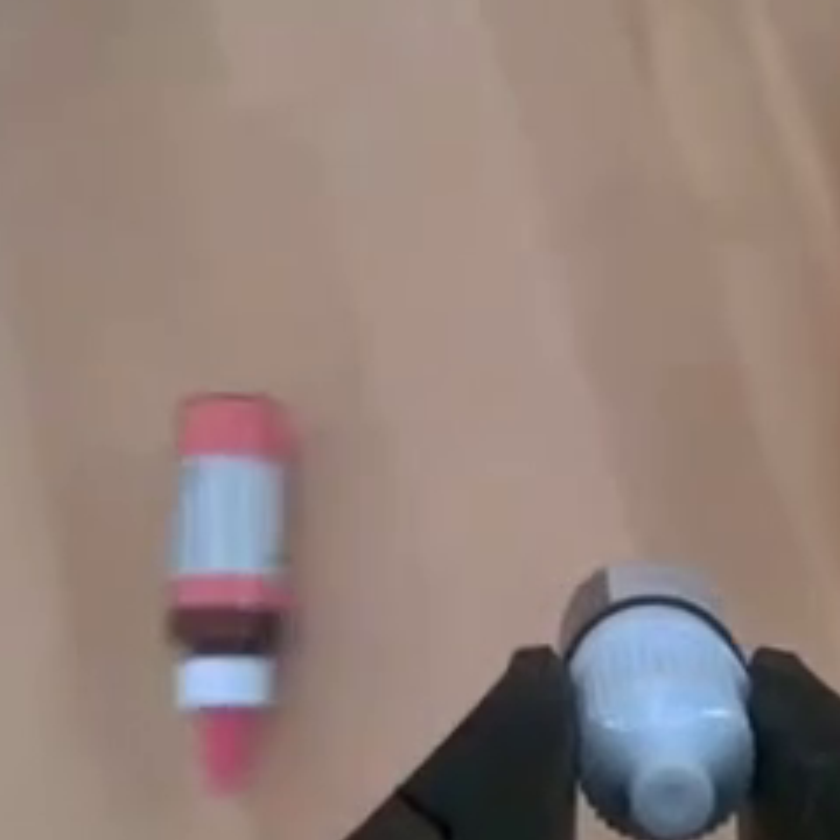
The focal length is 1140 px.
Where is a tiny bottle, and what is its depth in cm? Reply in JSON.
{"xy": [649, 701], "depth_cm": 9.2}
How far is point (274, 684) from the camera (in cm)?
36.2
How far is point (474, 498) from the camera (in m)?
0.367
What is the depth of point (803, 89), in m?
0.383
